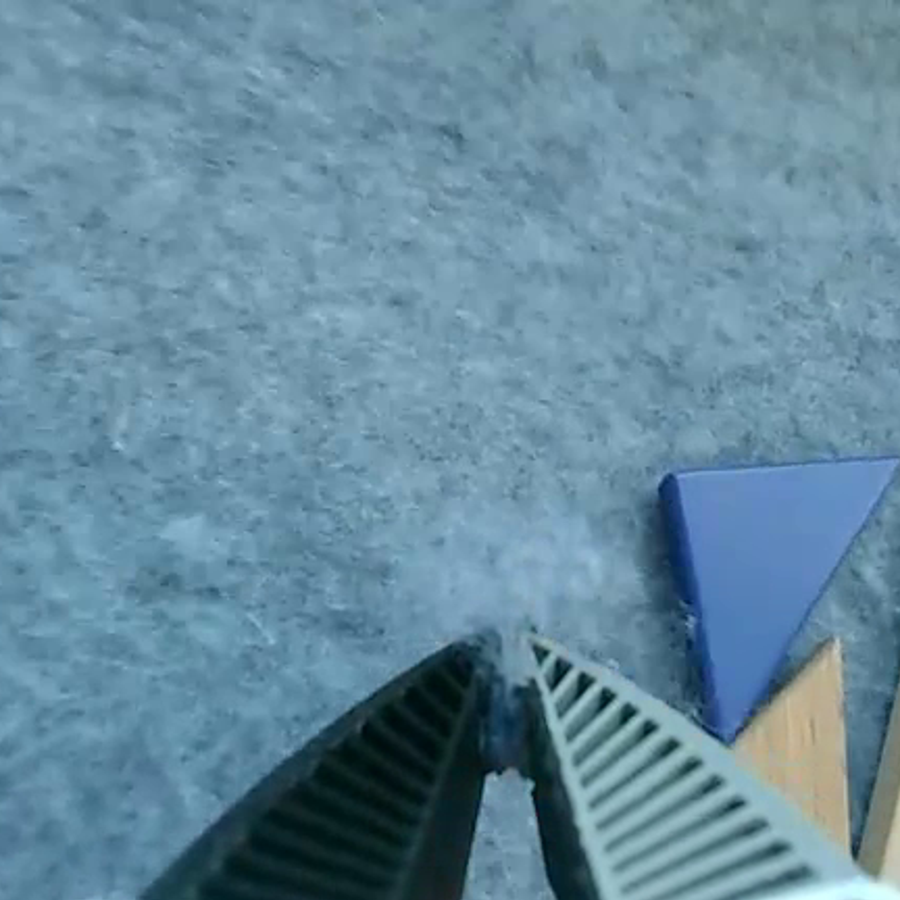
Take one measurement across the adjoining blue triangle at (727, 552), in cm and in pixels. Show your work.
Real size ≈ 2.9 cm
Endpoints: (666, 517), (814, 602)
Apparent size = √((814 − 666)² + (602 − 517)²) = 171 px
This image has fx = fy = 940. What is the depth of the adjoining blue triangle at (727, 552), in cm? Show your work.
Distance from the camera = focal length × real size ÷ apparent size = 940 × 2.9 ÷ 171 = 15.9 cm
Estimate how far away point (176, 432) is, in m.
0.158
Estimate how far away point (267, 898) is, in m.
0.080
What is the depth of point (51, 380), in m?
0.156
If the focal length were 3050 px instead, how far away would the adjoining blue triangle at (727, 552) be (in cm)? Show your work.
Distance from the camera = focal length × real size ÷ apparent size = 3050 × 2.9 ÷ 171 = 51.7 cm
